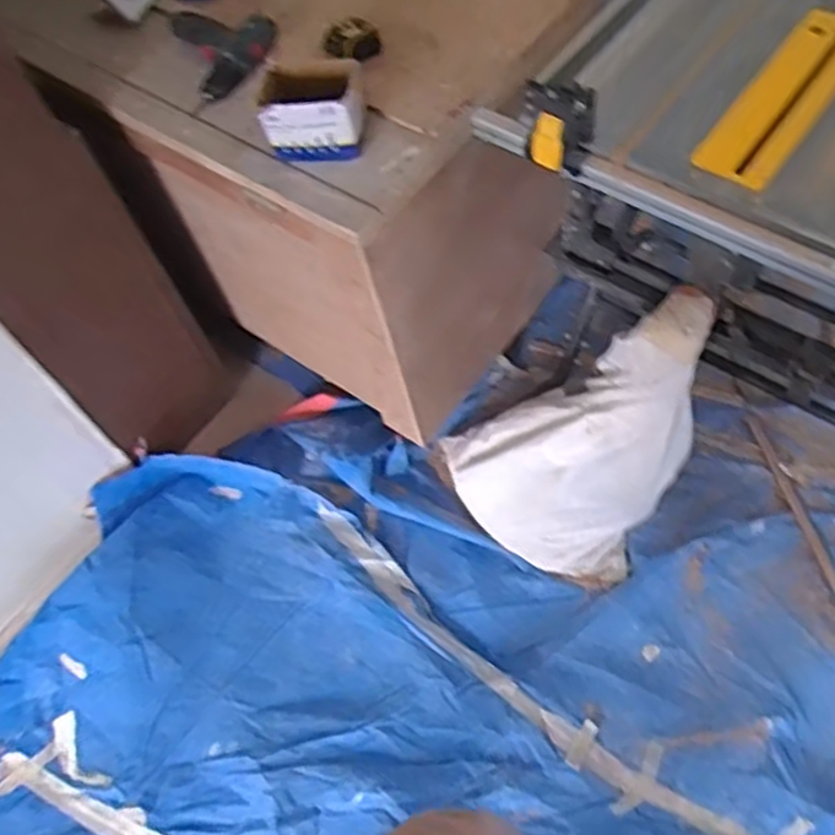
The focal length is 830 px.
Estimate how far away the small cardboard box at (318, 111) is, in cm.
118.3
